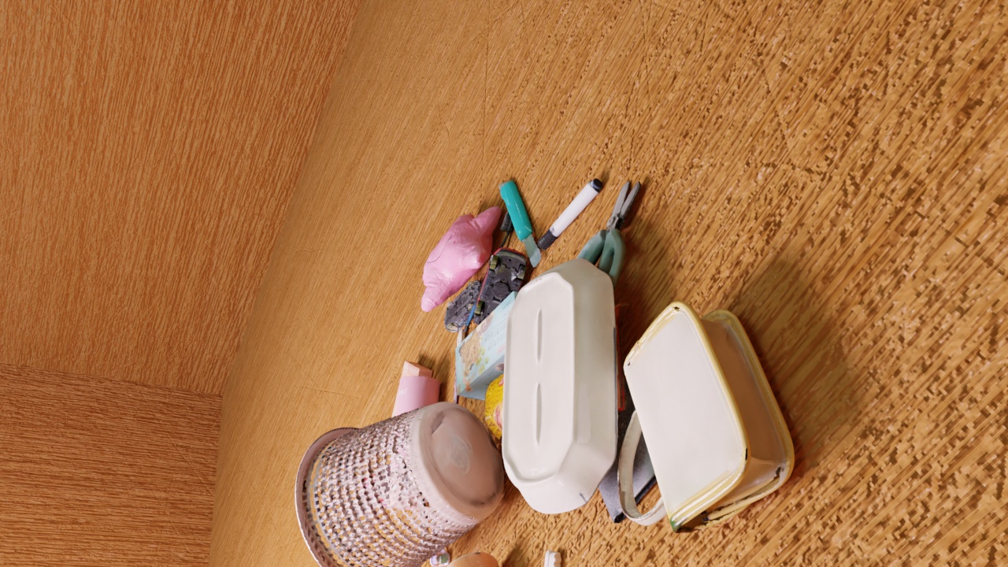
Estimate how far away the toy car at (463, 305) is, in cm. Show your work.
Endpoints: (470, 281), (453, 332)
Real size ≈ 8.1 cm
Apparent size = √((470 − 453)² + (332 − 281)²) = 54 px
Focal length ≈ 720 px
Distance = focal length × real size / apparent size = 720 × 8.1 / 54 = 108.0 cm
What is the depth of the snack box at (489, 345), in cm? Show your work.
Endpoints: (501, 302), (484, 399)
Real size ≈ 13.0 cm
Apparent size = √((501 − 484)² + (399 − 302)²) = 98 px
Distance = focal length × real size / apparent size = 720 × 13.0 / 98 = 95.5 cm
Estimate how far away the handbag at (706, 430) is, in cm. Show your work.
Endpoints: (677, 302), (677, 531)
Real size ≈ 19.5 cm
Apparent size = 531 − 302 = 229 px
Distance = focal length × real size / apparent size = 720 × 19.5 / 229 = 61.3 cm
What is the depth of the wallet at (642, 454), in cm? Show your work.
Endpoints: (624, 383), (613, 522)
Real size ≈ 13.5 cm
Apparent size = √((624 − 613)² + (522 − 383)²) = 139 px
Distance = focal length × real size / apparent size = 720 × 13.5 / 139 = 69.9 cm
